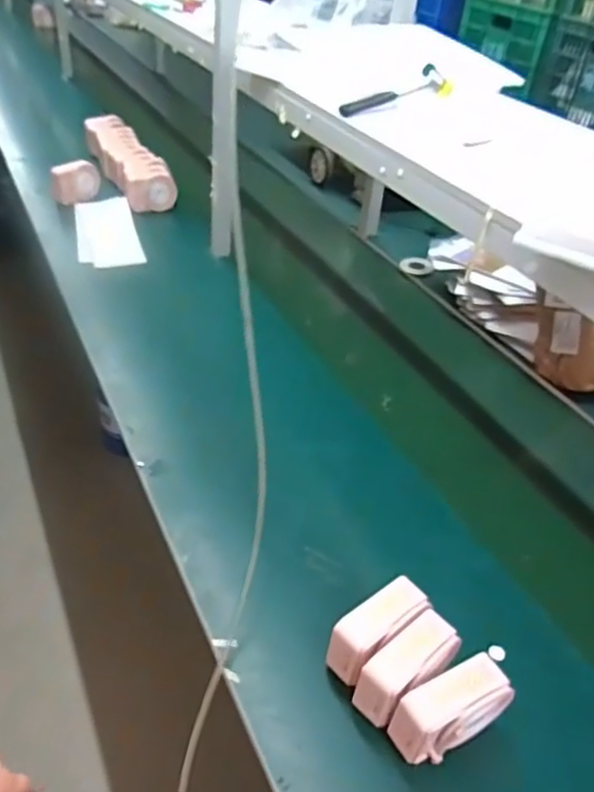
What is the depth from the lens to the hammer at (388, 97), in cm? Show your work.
Opposite edges: (338, 109), (453, 83)
True size across the view ≈ 20.9 cm
Size in pixels = √((453 − 338)² + (109 − 83)²) = 118 px
Focal length ≈ 650 px
Depth = focal length × true size / size in pixels = 650 × 20.9 / 118 = 115.1 cm
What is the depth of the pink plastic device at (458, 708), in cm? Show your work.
Opposite edges: (397, 750), (501, 669)
True size across the view ≈ 15.2 cm
Size in pixels = √((501 − 397)² + (750 − 669)²) = 132 px
Depth = focal length × true size / size in pixels = 650 × 15.2 / 132 = 74.8 cm
